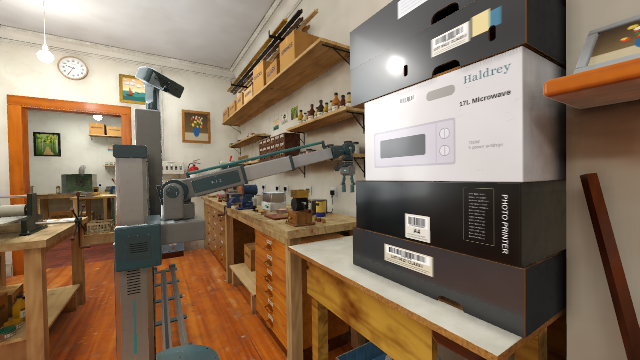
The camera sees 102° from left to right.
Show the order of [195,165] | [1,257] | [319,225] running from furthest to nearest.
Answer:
[195,165], [1,257], [319,225]

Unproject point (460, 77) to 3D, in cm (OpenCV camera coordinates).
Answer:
(35.8, -26.1, 67.1)

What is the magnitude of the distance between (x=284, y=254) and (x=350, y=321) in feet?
2.209

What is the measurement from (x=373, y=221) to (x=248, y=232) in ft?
8.113

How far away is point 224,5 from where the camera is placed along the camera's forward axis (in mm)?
2776

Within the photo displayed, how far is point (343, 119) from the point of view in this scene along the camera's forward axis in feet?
6.500

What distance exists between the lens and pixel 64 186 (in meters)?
5.851

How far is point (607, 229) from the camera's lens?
0.547 meters

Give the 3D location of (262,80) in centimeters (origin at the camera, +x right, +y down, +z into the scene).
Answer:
(-58.8, -101.8, 269.1)

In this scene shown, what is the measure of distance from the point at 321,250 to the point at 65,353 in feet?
6.416

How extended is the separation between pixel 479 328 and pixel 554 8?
2.538 ft

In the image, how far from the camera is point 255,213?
213.4cm

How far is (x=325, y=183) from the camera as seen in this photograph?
2.234 metres

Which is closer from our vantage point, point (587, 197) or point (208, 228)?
point (587, 197)

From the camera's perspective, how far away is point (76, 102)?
11.458 ft

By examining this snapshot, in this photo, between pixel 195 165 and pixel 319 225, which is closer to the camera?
pixel 319 225

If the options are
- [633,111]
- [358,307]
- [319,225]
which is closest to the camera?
[633,111]

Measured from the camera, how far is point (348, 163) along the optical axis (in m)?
1.436

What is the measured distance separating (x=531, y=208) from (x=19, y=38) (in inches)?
205.95

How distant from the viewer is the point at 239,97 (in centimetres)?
343.1

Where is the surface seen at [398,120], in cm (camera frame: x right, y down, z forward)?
(25.2, -19.1, 84.4)

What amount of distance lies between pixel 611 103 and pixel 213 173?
1327mm

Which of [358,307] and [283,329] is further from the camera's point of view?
[283,329]
